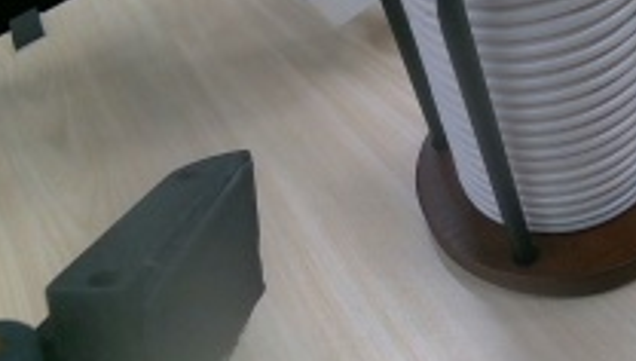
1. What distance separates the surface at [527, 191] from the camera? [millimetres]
197 millimetres.
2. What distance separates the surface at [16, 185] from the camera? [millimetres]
371 millimetres.
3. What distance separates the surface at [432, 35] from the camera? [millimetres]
174 millimetres.
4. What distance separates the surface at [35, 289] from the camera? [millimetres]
311 millimetres.
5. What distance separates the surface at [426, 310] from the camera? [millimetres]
225 millimetres.
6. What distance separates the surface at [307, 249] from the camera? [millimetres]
265 millimetres.
